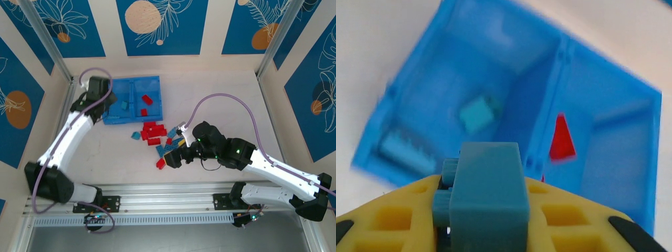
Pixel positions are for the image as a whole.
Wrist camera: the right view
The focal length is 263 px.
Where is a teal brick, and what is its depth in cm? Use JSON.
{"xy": [485, 190], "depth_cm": 6.7}
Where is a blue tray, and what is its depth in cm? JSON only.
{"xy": [407, 77], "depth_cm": 23.6}
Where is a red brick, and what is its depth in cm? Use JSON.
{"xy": [561, 138], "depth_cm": 37.1}
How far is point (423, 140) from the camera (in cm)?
32.5
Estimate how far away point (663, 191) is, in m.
0.439
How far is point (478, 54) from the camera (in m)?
0.393
